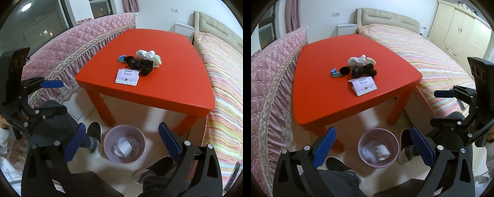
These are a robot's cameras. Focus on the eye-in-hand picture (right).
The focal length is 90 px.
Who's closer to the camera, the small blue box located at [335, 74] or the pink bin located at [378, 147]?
the small blue box
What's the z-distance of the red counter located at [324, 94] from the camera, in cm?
approximately 24.2 cm
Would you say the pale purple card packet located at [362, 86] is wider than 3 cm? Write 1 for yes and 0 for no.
1
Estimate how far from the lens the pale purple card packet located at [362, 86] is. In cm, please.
approximately 25.9 cm
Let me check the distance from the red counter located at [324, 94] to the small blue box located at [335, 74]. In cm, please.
approximately 8.2 cm
